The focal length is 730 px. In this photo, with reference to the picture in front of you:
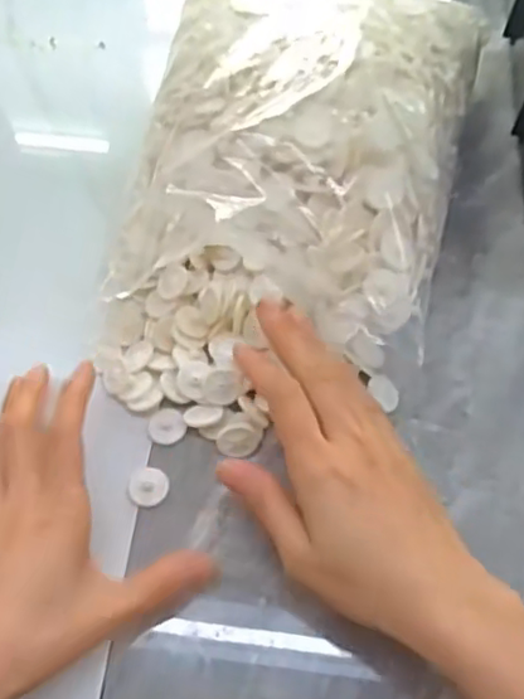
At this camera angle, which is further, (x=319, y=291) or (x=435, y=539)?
(x=319, y=291)

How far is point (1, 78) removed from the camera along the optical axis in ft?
1.810

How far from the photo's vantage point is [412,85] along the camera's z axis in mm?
444

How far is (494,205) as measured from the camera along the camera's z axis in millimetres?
504

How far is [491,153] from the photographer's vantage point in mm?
531

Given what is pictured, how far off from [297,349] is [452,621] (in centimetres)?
14.4

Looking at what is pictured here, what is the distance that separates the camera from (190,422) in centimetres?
40.9

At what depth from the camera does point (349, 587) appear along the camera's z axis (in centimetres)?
32.0

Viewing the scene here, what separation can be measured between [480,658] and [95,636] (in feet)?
0.568

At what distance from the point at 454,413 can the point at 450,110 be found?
19.2 centimetres

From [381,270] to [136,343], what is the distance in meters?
0.151

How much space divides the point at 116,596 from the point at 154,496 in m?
0.060

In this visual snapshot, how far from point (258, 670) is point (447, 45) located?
1.302ft

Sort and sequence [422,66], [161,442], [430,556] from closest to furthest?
1. [430,556]
2. [161,442]
3. [422,66]

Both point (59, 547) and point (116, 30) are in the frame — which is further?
point (116, 30)

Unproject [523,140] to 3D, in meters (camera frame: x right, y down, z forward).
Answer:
(0.186, -0.149, 0.519)

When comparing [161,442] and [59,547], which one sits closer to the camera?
[59,547]

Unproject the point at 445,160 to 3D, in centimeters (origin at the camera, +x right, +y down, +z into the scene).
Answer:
(11.1, -11.5, 44.3)

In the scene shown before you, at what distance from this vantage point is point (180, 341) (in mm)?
423

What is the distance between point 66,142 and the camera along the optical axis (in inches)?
21.11

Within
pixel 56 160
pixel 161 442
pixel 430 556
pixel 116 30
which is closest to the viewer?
pixel 430 556

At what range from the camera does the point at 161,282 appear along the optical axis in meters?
0.438

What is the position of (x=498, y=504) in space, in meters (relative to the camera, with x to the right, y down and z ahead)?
(0.129, 0.085, 0.397)
